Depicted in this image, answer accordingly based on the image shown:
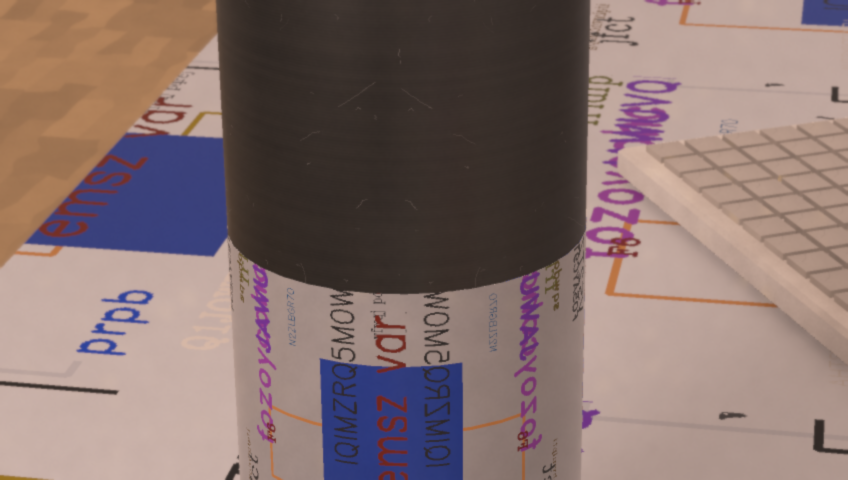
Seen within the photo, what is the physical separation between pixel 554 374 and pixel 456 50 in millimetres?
91

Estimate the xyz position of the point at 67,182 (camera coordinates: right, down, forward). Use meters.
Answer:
(-0.457, -0.074, 2.716)

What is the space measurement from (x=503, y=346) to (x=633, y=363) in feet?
1.01

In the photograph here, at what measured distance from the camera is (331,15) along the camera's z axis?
457 millimetres

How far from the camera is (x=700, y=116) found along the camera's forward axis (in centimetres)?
103.9

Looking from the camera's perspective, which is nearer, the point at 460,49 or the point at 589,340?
the point at 460,49

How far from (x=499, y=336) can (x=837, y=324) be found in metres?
0.33

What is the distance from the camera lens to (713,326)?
2.692 feet

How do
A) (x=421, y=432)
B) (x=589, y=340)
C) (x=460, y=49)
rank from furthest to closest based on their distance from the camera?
(x=589, y=340)
(x=421, y=432)
(x=460, y=49)

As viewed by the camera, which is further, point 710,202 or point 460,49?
point 710,202

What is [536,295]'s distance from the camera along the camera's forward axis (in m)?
0.49

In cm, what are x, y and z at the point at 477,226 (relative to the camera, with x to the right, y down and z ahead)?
(1.2, -0.3, 47.7)

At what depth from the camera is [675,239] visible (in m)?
0.90

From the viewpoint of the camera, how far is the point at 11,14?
133.46 inches

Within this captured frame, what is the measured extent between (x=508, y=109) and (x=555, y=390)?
3.05 inches

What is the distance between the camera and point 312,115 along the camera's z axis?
0.47m

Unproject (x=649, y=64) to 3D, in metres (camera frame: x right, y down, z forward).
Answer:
(0.118, -0.092, 1.113)

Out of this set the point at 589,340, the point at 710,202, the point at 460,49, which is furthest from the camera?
the point at 710,202

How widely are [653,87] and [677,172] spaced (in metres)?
0.16

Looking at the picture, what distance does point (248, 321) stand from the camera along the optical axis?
0.51 meters

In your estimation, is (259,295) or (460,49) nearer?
(460,49)

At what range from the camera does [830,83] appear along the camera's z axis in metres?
1.08
